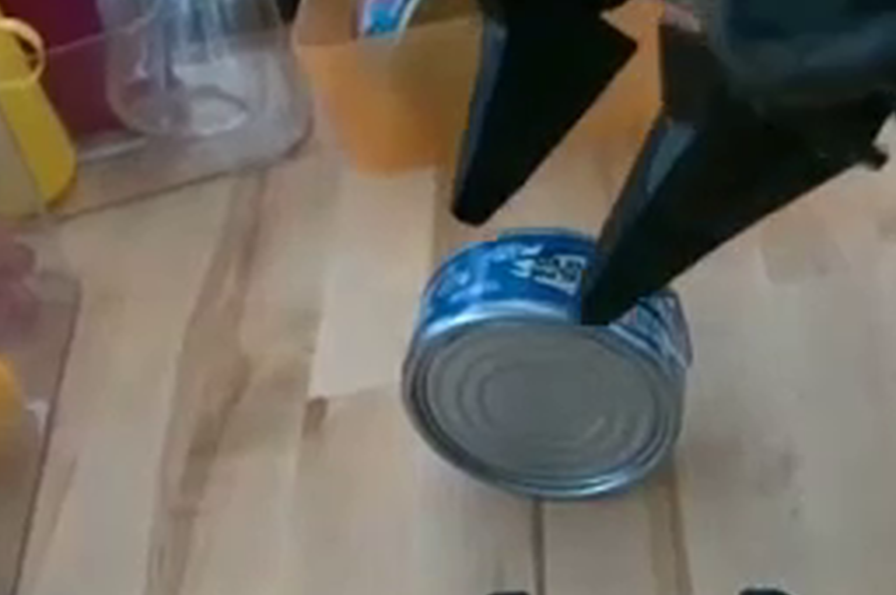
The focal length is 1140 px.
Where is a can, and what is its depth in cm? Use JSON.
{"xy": [544, 393], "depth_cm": 32.6}
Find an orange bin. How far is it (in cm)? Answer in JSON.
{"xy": [390, 78], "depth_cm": 48.0}
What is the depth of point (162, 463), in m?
0.413
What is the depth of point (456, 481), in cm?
37.9
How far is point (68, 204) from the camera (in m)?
0.551
